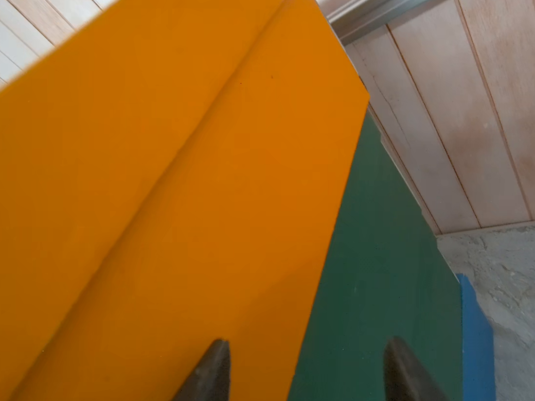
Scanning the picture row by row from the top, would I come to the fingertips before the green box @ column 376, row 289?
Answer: No.
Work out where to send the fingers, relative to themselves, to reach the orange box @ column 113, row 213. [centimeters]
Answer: The move is 5 centimeters to the left, 4 centimeters up and 0 centimeters forward.
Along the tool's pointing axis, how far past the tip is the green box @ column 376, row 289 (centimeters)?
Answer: 9 centimeters or so.
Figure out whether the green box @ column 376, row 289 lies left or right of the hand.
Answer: Should be right.
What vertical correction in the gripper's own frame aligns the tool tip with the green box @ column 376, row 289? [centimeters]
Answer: The TCP, moving up or down in the gripper's frame to center on the green box @ column 376, row 289, needs to go 7 centimeters down.
